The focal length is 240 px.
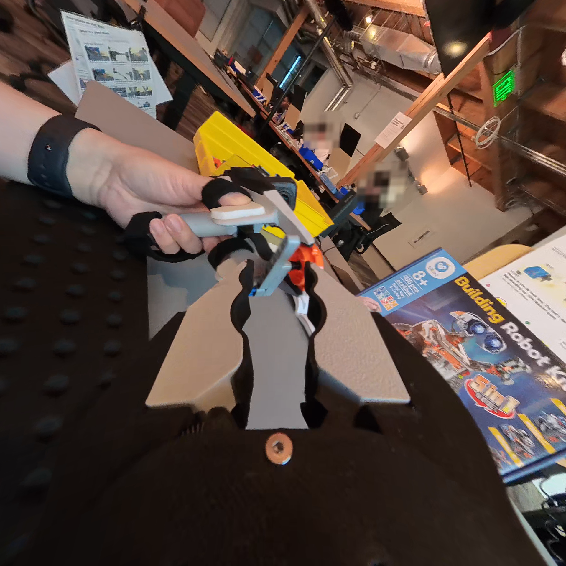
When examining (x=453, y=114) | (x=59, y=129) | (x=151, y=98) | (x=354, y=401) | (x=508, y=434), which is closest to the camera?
(x=354, y=401)

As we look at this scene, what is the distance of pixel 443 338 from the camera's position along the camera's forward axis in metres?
0.396

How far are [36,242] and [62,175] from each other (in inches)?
2.39

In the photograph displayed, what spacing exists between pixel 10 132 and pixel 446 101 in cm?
684.0

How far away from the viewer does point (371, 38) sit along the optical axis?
424.3cm

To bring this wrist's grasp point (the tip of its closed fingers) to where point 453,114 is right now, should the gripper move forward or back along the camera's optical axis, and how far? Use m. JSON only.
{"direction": "forward", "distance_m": 4.263}

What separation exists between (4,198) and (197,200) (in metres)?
0.136

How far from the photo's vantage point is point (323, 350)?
3.05 inches

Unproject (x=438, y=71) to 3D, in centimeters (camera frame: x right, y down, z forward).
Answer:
(222.6, -302.4, 340.0)

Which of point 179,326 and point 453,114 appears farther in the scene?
point 453,114

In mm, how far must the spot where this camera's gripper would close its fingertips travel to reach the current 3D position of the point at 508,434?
417

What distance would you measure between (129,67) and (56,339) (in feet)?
5.077

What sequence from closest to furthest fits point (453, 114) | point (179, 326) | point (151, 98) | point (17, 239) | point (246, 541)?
point (246, 541) → point (179, 326) → point (17, 239) → point (151, 98) → point (453, 114)

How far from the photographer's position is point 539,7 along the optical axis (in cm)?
245.2

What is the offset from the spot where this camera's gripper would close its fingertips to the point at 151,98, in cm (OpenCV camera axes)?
(-70.1, -96.9, 111.4)

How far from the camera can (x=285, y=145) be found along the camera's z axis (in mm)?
3096

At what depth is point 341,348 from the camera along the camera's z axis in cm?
7.8

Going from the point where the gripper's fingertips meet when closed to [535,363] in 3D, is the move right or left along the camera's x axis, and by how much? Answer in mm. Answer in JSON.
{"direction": "right", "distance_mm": 368}

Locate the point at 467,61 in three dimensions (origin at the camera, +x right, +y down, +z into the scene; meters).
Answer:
(2.147, -2.572, 2.761)

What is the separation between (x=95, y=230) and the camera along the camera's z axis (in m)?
0.207

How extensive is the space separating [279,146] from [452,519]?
3733 millimetres

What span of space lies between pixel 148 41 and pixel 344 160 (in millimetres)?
1846

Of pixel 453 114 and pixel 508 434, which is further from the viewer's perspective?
pixel 453 114

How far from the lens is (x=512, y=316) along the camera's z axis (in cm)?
37.7

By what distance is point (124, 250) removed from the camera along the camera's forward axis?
21.3 centimetres

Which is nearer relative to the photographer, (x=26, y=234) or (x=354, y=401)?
(x=354, y=401)

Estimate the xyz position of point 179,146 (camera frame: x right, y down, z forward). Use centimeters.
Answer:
(-22.5, -29.6, 51.5)
